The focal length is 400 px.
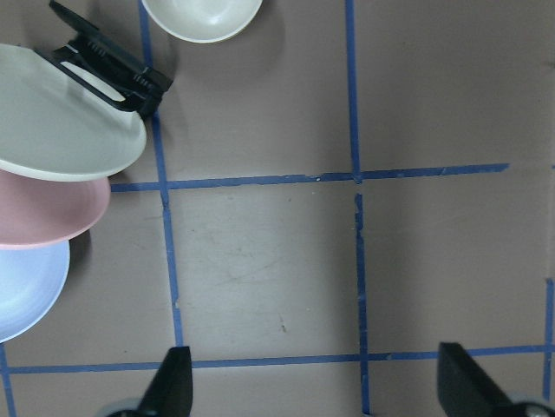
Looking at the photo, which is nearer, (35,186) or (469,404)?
(469,404)

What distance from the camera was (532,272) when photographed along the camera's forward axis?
50.8cm

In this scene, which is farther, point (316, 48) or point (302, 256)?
point (302, 256)

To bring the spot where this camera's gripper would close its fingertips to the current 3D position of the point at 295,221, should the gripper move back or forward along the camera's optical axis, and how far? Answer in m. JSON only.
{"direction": "forward", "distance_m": 0.344}

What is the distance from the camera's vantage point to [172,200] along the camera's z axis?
0.503 m

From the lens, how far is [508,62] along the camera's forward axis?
1.545ft

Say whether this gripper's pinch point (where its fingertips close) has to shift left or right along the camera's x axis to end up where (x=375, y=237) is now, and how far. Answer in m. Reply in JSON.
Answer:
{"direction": "right", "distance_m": 0.108}

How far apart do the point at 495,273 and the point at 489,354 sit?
4.33 inches

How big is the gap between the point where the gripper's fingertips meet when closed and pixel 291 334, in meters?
0.382

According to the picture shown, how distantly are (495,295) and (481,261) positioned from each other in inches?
1.99

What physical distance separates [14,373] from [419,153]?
606 mm

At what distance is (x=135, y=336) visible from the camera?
20.89 inches

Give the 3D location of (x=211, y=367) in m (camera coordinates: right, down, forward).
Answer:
(-0.091, 0.209, 0.536)

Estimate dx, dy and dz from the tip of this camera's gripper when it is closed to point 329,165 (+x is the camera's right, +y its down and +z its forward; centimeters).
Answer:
(4.9, -11.2, 33.3)

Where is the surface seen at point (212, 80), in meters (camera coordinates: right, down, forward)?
(-0.080, -0.155, 0.480)

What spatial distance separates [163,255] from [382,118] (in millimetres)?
322

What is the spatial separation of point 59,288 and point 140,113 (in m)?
0.223

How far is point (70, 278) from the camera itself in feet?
1.707

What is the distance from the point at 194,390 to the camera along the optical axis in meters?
0.541

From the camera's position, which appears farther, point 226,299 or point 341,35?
point 226,299

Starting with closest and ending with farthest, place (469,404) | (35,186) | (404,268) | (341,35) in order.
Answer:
(469,404)
(35,186)
(341,35)
(404,268)

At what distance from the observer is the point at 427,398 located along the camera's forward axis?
21.13 inches

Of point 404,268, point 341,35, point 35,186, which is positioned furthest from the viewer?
point 404,268

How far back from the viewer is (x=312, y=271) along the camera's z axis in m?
0.514

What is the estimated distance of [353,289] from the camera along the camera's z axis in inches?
20.34

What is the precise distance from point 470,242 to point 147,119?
1.399ft

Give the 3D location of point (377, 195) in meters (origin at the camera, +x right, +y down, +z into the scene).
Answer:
(0.121, -0.018, 0.498)
